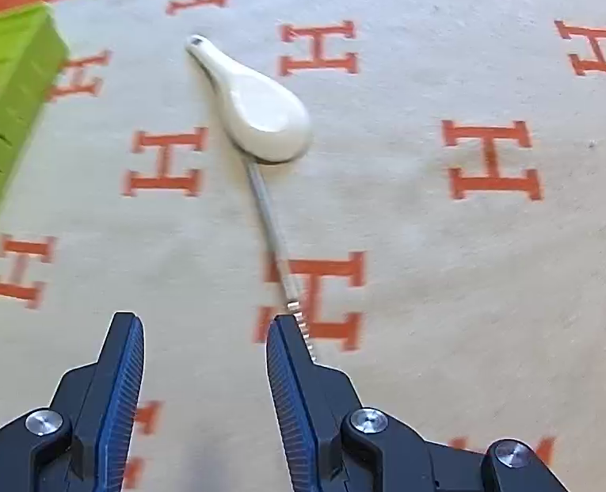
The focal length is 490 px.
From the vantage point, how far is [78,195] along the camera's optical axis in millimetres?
267

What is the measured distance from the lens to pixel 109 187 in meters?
0.27

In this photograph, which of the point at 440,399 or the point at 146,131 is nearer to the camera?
the point at 440,399

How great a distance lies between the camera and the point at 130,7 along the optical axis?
1.087 feet

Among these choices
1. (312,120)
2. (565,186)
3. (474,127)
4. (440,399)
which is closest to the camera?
(440,399)

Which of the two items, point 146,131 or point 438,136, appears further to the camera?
point 146,131

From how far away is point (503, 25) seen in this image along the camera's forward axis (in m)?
0.26

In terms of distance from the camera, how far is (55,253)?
0.25 metres

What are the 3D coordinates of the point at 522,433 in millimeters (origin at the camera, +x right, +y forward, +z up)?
(94, 178, -78)

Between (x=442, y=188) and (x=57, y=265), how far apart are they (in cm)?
21.1

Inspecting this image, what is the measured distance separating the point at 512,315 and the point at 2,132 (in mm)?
316

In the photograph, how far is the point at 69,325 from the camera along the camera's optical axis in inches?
9.26

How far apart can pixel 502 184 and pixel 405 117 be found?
61mm

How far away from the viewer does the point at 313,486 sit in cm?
7.3

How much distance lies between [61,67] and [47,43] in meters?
0.03

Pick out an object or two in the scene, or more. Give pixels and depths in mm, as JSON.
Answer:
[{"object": "single metal chopstick", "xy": [273, 231], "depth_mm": 232}, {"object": "white ceramic spoon", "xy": [265, 112], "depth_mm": 247}, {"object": "white cloth", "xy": [499, 49], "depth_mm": 250}]

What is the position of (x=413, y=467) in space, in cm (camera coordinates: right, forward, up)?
(1.9, 7.2, -3.6)

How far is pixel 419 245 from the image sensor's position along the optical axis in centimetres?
21.8
